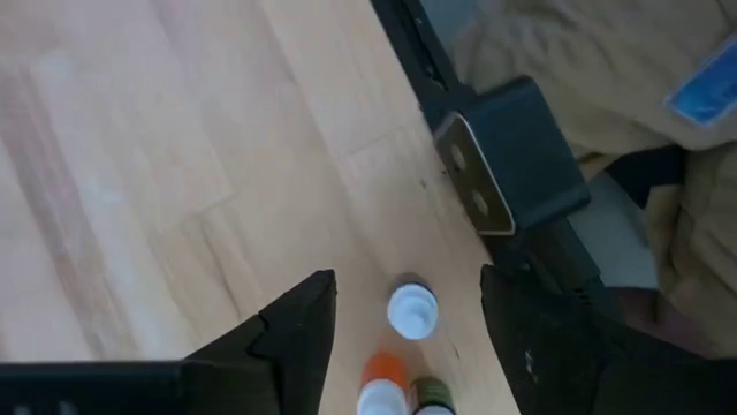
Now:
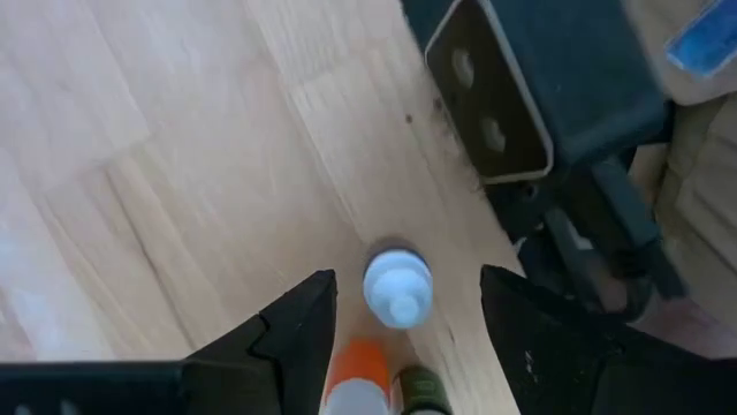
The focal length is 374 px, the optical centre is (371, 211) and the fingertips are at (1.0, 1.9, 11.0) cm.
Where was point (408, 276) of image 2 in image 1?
[420, 303]
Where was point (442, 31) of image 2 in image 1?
[445, 133]
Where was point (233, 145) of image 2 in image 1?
[293, 202]
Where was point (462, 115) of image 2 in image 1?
[460, 186]
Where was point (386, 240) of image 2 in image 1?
[404, 277]
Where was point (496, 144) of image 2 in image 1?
[483, 208]
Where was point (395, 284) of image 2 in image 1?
[410, 308]
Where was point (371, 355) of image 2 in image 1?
[394, 363]
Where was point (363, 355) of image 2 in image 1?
[388, 362]
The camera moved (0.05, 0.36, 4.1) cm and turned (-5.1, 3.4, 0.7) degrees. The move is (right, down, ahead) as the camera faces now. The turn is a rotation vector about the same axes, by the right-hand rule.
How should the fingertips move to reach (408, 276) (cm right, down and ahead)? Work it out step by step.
In image 1: (420, 303)
Lens distortion: small
With the camera's turn undone = (420, 303) rotated by (5.1, -3.4, -0.7) degrees = (398, 267)
Shift in x = 398 − 408 = -10 px
Pixels from centre = 398 − 371 = 27 px
Depth = (focal length × move right − pixels from centre × move ahead) / shift = (374 × 0.05 − 27 × 4.1) / (-10) = (18.7 − 110.7) / (-10) = -92 / (-10) = 9.2 cm
Right of the camera = (x − centre x) × depth / focal length = (408 − 371) × 9.2 / 374 = 0.9 cm
Down from the camera = (y − centre y) × depth / focal length = (276 − 211) × 9.2 / 374 = 1.6 cm
Offset = (right, down, depth) − fingertips = (0.9, 1.6, 9.2) − (1.0, 1.9, 11.0) = (-0.1, -0.3, -1.8) cm
Is that point where the fingertips would close? yes
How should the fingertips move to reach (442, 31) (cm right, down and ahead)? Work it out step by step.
In image 1: (445, 133)
Lens distortion: small
With the camera's turn undone = (445, 133) rotated by (5.1, -3.4, -0.7) degrees = (422, 98)
Shift in y = 98 − 31 = 67 px
Pixels from centre = 98 − 211 = -113 px
Depth = (focal length × move down − pixels from centre × move ahead) / shift = (374 × 0.36 − (-113) × 4.1) / 67 = (134.64 − (-463.3)) / 67 = 597.94 / 67 = 8.9 cm
Right of the camera = (x − centre x) × depth / focal length = (442 − 371) × 8.9 / 374 = 1.7 cm
Down from the camera = (y − centre y) × depth / focal length = (31 − 211) × 8.9 / 374 = -4.3 cm
Offset = (right, down, depth) − fingertips = (1.7, -4.3, 8.9) − (1.0, 1.9, 11.0) = (0.7, -6.2, -2.1) cm
Is that point where the fingertips would close? no
